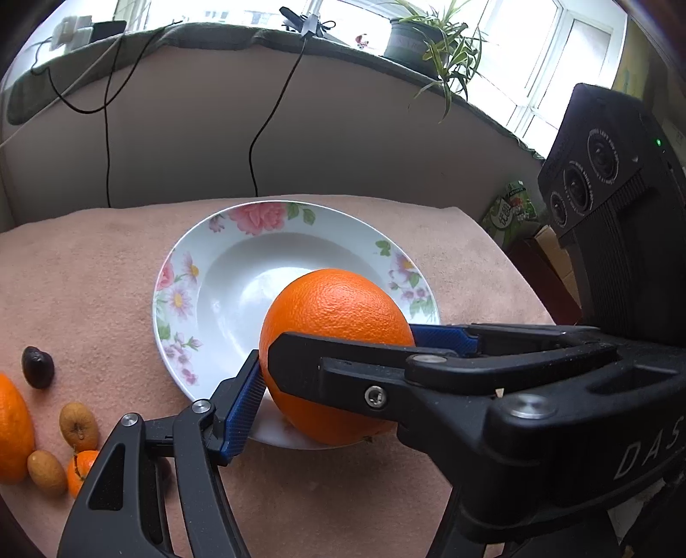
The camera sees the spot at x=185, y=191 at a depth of 33.5 cm.
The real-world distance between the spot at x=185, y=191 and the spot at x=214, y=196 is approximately 4.9 cm.
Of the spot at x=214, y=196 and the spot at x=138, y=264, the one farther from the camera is the spot at x=214, y=196.
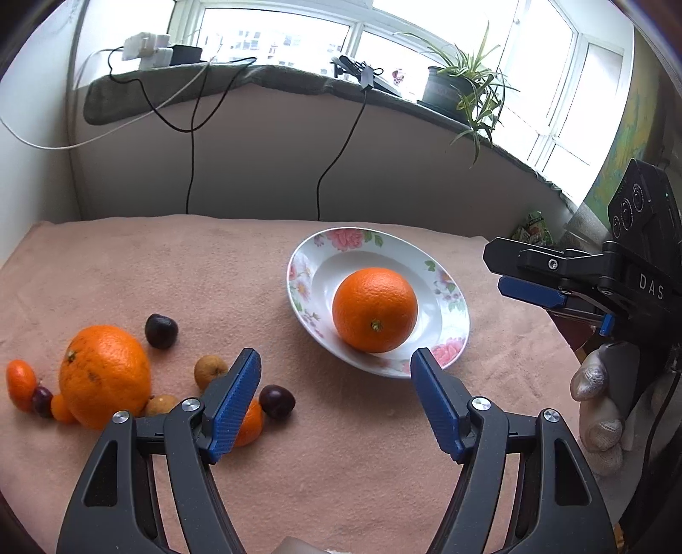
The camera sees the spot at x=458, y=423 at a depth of 6.6 cm.
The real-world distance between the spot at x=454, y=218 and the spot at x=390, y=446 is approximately 60.5 cm.
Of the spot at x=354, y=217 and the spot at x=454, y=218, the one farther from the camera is the spot at x=454, y=218.
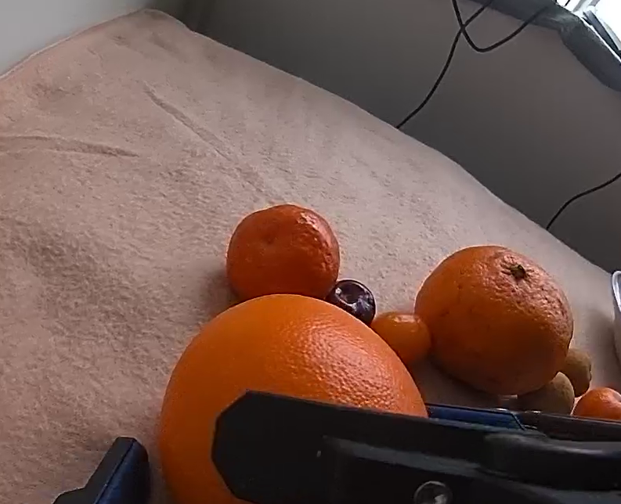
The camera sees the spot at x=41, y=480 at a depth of 9.3 cm.
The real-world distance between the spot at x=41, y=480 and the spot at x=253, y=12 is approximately 49.3 cm.
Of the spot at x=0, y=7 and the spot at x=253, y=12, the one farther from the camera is the spot at x=253, y=12.
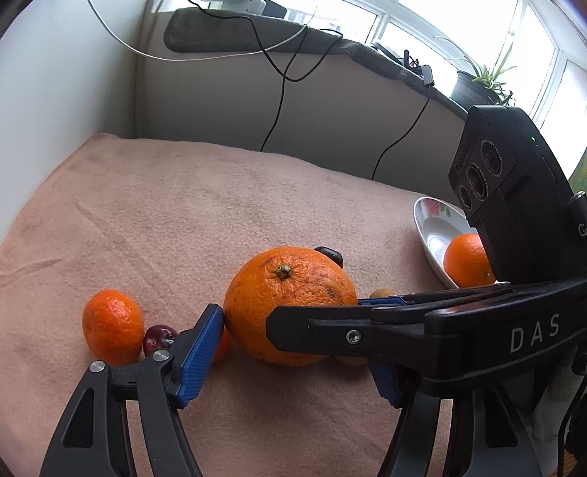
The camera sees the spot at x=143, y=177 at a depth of 19.9 cm.
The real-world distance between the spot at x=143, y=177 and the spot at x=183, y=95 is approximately 23.1 cm.
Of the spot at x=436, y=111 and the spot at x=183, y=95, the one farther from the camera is the spot at x=436, y=111.
